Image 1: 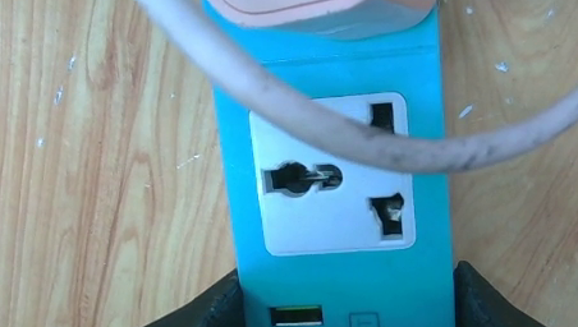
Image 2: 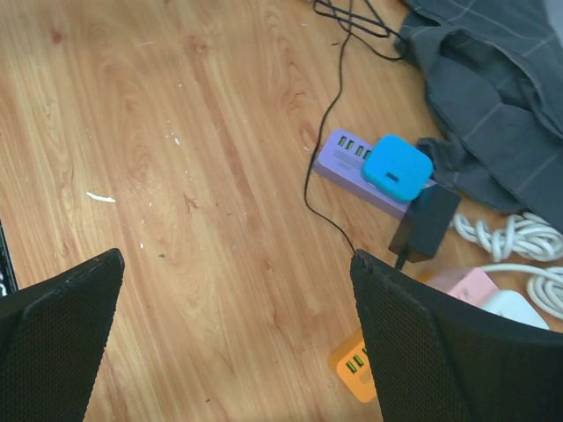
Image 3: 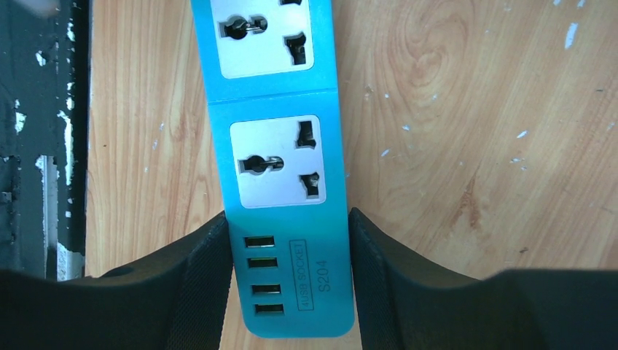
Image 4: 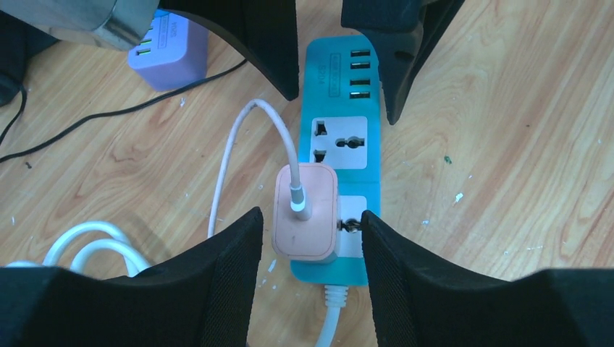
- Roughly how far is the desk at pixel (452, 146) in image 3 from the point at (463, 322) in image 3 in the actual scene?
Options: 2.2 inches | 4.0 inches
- 4.0 inches
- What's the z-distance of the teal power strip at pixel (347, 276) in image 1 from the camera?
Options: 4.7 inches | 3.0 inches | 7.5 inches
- 4.7 inches
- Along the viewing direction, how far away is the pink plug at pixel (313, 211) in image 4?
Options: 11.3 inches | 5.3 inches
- 5.3 inches
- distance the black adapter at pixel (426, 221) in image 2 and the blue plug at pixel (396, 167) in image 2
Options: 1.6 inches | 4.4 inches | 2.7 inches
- 2.7 inches
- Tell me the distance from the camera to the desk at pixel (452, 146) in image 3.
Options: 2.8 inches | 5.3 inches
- 5.3 inches
